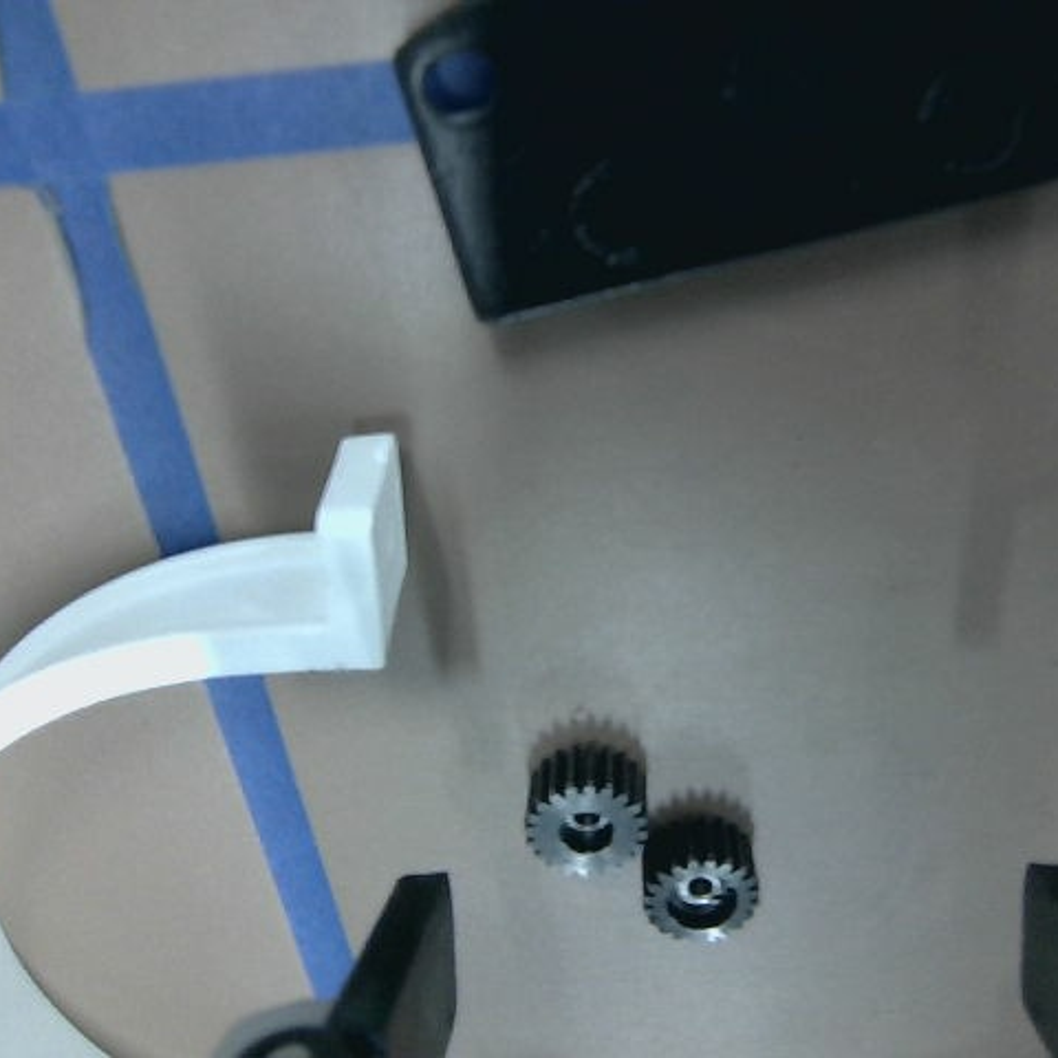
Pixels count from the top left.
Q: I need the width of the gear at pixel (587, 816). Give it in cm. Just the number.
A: 2.0
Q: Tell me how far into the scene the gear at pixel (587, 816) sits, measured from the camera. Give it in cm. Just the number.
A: 18.2
